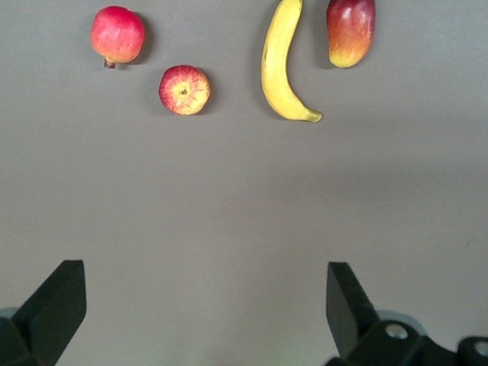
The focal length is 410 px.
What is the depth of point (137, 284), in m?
0.692
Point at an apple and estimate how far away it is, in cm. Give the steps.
Position in the image: (185, 89)
Endpoints: (159, 90), (210, 90)
Apparent size = 210 − 159 = 51 px
Actual size ≈ 7.2 cm
Depth = focal length × actual size / apparent size = 410 × 7.2 / 51 = 57.9 cm
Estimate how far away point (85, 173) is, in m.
0.667
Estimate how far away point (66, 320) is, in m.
0.135
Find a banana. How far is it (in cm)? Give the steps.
Position in the image: (284, 59)
Endpoints: (276, 7), (295, 120)
Apparent size = √((295 − 276)² + (120 − 7)²) = 115 px
Actual size ≈ 16.7 cm
Depth = focal length × actual size / apparent size = 410 × 16.7 / 115 = 59.5 cm
